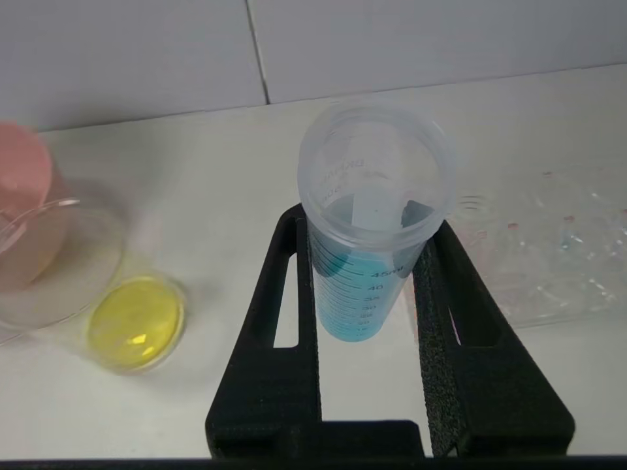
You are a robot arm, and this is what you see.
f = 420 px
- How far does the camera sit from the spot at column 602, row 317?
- around 12.0 inches
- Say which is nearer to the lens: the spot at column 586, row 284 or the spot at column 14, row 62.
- the spot at column 586, row 284
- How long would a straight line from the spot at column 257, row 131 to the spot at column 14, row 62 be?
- around 8.4 inches
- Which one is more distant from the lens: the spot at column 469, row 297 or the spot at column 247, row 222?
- the spot at column 247, row 222
